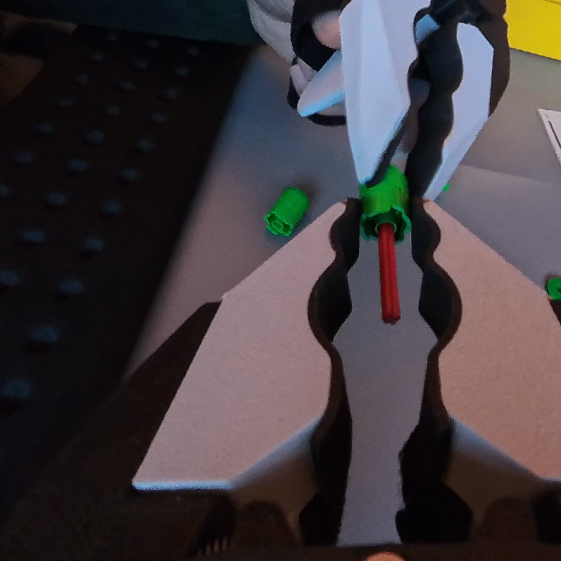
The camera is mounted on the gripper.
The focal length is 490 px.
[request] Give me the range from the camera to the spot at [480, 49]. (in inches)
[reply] About 7.2 inches
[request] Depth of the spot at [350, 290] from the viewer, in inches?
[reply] About 9.9 inches
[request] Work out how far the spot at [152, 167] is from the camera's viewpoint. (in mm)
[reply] About 262 millimetres
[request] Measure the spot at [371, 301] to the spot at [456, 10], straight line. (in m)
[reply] About 0.142 metres
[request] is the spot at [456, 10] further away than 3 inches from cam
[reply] Yes
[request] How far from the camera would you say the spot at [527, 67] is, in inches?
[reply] About 14.9 inches
